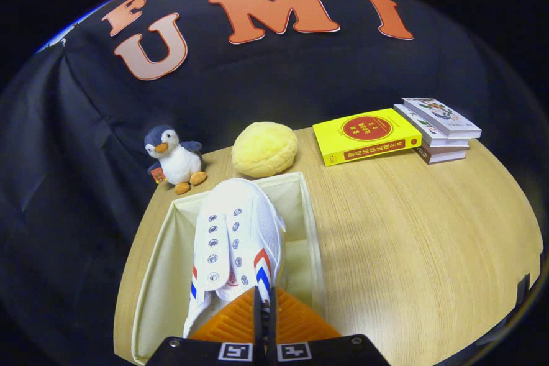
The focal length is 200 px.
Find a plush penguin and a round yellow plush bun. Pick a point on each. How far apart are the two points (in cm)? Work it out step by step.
Plush penguin: at (174, 158), depth ~ 52.1 cm
Round yellow plush bun: at (264, 149), depth ~ 44.2 cm
Difference in the image plane ~ 25.3 cm
Depth difference = 52.1 - 44.2 = 7.9 cm
Total distance = sqrt(difference in the image plane**2 + depth difference**2) = sqrt(25.3**2 + 7.9**2) = 26.5 cm
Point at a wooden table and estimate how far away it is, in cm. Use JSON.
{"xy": [419, 235], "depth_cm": 28.8}
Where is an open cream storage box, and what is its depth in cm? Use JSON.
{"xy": [157, 273], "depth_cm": 23.5}
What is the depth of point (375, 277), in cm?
27.4
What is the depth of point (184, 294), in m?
0.261
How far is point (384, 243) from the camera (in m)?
0.308
